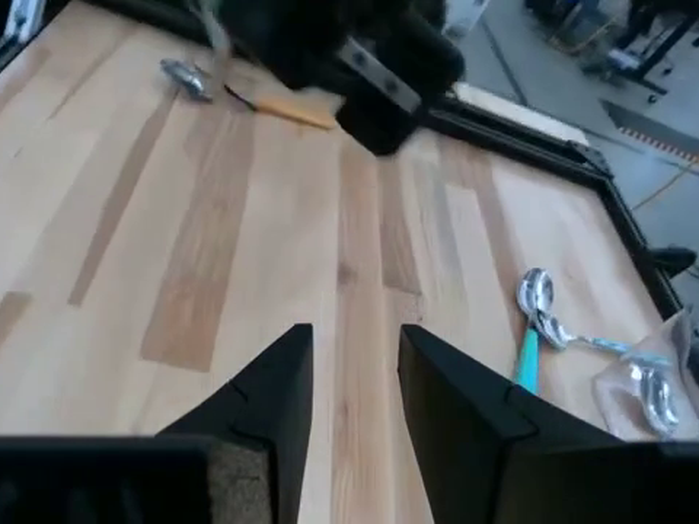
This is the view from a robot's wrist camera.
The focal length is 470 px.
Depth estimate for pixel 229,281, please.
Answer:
Estimated at 35.1 centimetres.
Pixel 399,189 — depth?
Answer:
Looks like 51.8 centimetres.
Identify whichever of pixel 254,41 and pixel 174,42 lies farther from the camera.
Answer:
It would be pixel 174,42.
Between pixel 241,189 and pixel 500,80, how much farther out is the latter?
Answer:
It's 285.3 centimetres farther away.
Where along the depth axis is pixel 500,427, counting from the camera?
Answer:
It's roughly 6.3 centimetres from the lens.
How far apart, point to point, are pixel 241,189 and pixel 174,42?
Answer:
It's about 23.8 centimetres.
